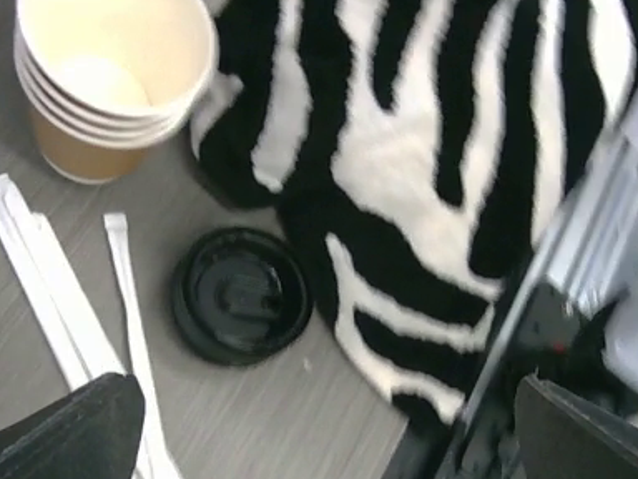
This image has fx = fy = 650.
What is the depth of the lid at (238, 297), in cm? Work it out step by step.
Physical span ≈ 8.6 cm
Edges: (207, 235), (268, 356)
Span in the image = √((268 − 207)² + (356 − 235)²) = 136 px
Depth = focal length × physical span ÷ span in the image = 650 × 8.6 ÷ 136 = 41.1 cm
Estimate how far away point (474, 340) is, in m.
0.536
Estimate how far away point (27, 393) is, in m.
0.396
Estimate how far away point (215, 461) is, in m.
0.442
